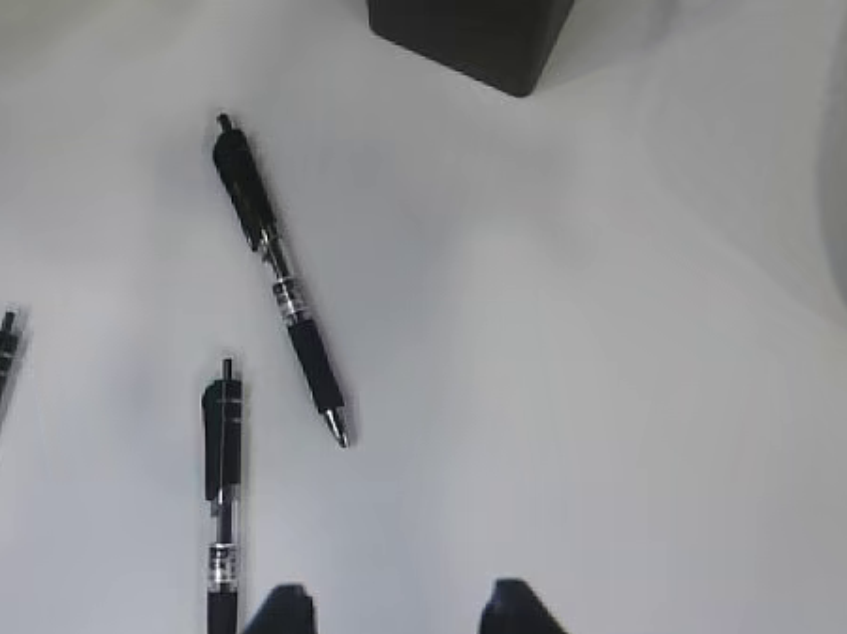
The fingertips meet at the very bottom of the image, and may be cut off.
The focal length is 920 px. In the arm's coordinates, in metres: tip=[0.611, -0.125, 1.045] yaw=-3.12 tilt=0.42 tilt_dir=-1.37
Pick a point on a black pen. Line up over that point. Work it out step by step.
Black pen: pixel (234, 158)
Going straight down, the gripper lands at: (428, 467)
Offset right in the picture ≈ -0.079 m
Offset up in the picture ≈ 0.127 m
Picture right, in the arm's axes = (cos(yaw), sin(yaw)) = (cos(-3.12), sin(-3.12)) = (-1.000, -0.022)
Picture up, in the arm's axes = (-sin(yaw), cos(yaw)) = (0.022, -1.000)
Move = offset right × picture right + offset up × picture up = -0.079 × (-1.000, -0.022) + 0.127 × (0.022, -1.000) = (0.082, -0.125) m
New position = tip + move = (0.611, -0.125) + (0.082, -0.125) = (0.693, -0.250) m
Length of the move = √(0.082² + (-0.125)²) = 0.149 m
Lined up before moving (within 0.02 m)? 0.149 ≥ 0.02, so no
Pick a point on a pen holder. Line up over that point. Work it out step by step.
Pen holder: pixel (497, 42)
Going straight down, the gripper lands at: (428, 467)
Offset right in the picture ≈ 0.027 m
Offset up in the picture ≈ 0.160 m
Picture right, in the arm's axes = (cos(yaw), sin(yaw)) = (cos(-3.12), sin(-3.12)) = (-1.000, -0.022)
Picture up, in the arm's axes = (-sin(yaw), cos(yaw)) = (0.022, -1.000)
Move = offset right × picture right + offset up × picture up = 0.027 × (-1.000, -0.022) + 0.160 × (0.022, -1.000) = (-0.023, -0.161) m
New position = tip + move = (0.611, -0.125) + (-0.023, -0.161) = (0.588, -0.286) m
Length of the move = √((-0.023)² + (-0.161)²) = 0.163 m
Lined up before moving (within 0.02 m)? 0.163 ≥ 0.02, so no
